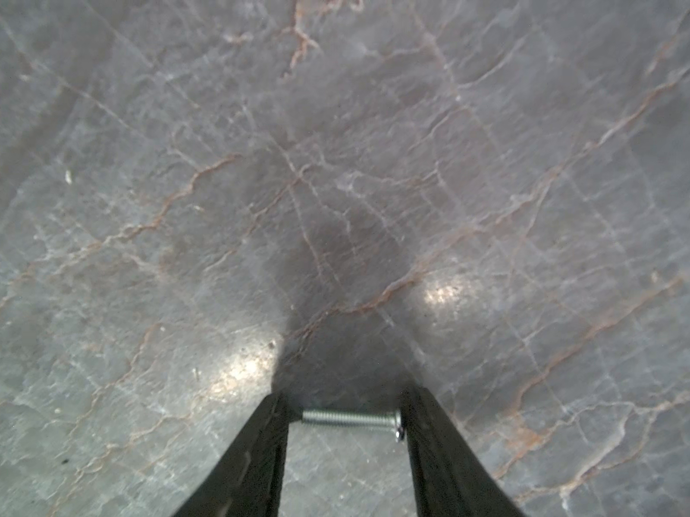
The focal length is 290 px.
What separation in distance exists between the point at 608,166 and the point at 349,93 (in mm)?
73

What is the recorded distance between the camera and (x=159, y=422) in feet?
0.34

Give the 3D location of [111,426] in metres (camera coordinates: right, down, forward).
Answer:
(-0.082, 0.055, 0.104)

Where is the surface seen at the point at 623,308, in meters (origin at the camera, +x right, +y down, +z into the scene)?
(0.086, 0.014, 0.088)

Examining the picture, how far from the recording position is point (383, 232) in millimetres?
83

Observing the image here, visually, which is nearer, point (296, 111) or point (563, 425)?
point (296, 111)

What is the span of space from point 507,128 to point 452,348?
0.06 m

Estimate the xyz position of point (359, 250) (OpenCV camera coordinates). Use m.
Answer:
(0.004, -0.002, 0.085)

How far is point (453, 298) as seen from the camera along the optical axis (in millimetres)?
88

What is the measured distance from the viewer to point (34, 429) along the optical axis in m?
0.10

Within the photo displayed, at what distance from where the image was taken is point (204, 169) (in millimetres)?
80

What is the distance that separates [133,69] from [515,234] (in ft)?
0.36

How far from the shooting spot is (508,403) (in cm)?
9.8

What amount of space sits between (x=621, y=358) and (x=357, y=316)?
86mm

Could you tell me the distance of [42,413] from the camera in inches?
4.05

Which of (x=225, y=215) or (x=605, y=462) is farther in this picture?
(x=605, y=462)

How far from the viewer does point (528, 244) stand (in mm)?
83

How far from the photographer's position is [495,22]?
6.9 centimetres

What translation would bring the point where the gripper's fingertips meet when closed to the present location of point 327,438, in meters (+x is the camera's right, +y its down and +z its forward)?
(-0.008, 0.011, 0.006)

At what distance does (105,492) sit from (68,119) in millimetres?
123

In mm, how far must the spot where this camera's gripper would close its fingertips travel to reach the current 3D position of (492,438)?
51

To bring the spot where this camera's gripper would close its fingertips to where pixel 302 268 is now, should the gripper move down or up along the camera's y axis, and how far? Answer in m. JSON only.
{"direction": "up", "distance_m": 0.045}

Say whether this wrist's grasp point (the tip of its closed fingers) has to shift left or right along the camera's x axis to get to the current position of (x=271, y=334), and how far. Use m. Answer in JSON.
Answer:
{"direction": "left", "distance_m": 0.025}

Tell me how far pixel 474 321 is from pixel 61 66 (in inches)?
5.17
